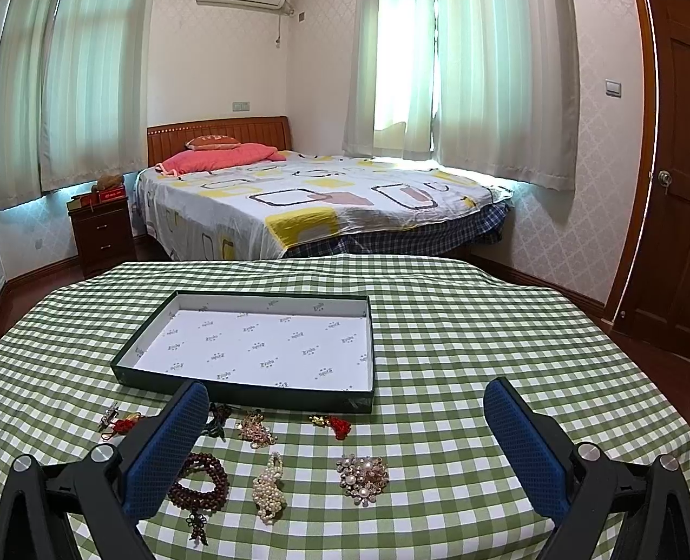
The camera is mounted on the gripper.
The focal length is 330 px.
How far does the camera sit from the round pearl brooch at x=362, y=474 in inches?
10.3 in.

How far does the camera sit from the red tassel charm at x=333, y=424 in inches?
12.6 in.

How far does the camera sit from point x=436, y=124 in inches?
73.5 in.

